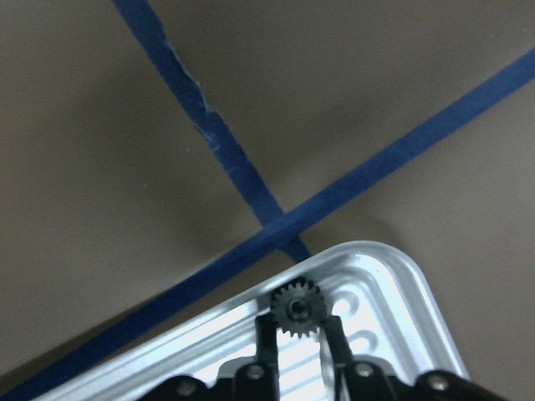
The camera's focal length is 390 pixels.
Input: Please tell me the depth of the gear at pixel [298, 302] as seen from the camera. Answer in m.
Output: 0.153m
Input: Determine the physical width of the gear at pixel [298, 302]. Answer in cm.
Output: 2.1cm
